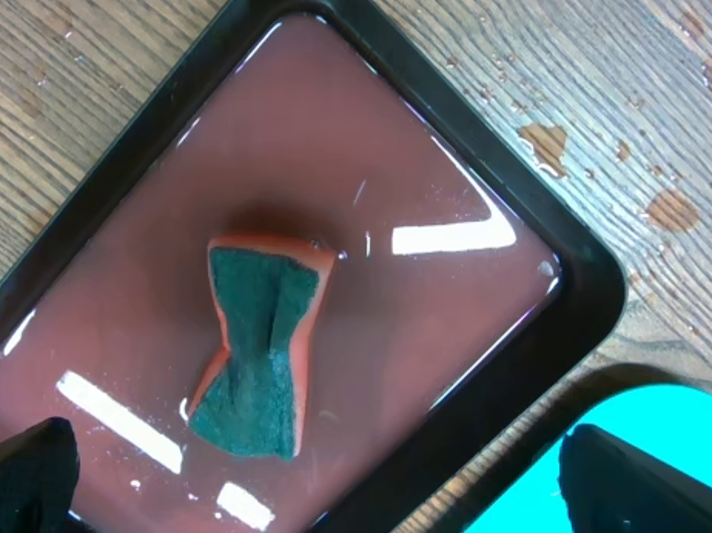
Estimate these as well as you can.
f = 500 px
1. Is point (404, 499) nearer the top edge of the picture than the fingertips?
Nope.
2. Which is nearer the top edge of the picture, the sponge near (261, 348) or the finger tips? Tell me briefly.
The sponge near (261, 348) is closer to the top edge than the finger tips.
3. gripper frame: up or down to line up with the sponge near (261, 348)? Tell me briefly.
Go down.
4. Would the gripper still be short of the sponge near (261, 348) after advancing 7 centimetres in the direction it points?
Yep
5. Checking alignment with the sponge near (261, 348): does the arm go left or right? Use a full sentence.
Relative to my fingers, the sponge near (261, 348) is on my left.
